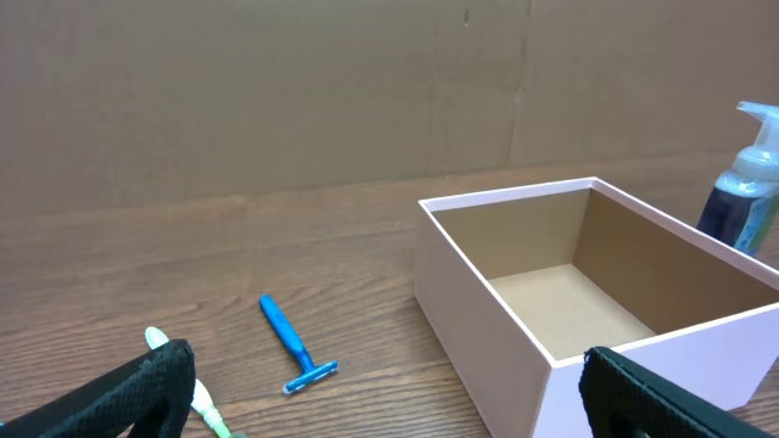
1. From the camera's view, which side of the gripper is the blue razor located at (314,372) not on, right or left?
right
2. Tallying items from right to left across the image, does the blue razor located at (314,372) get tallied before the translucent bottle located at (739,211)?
no
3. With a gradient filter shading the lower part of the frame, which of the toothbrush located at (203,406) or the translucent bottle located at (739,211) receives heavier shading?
the toothbrush
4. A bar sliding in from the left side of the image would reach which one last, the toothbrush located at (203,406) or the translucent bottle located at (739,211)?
the translucent bottle
